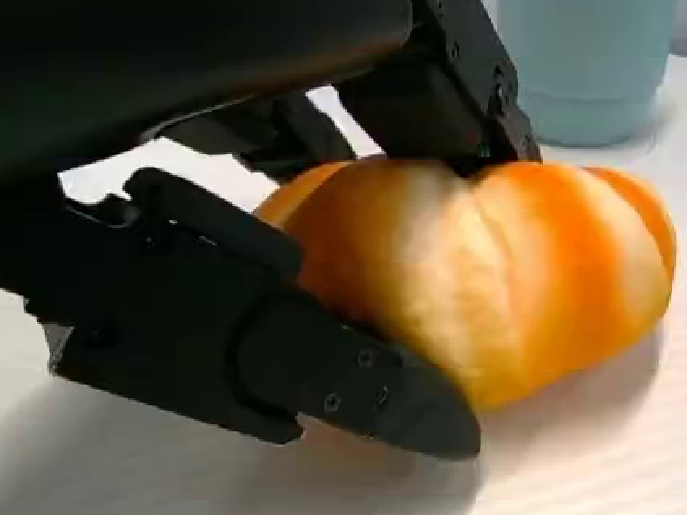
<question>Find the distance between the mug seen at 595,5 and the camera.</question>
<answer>The mug seen at 595,5 sits about 9.2 inches away.</answer>
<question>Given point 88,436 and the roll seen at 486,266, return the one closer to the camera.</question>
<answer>The roll seen at 486,266 is in front.</answer>
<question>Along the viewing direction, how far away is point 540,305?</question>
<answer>4.7 inches.</answer>
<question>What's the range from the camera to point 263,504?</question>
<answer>Maybe 5.4 inches.</answer>
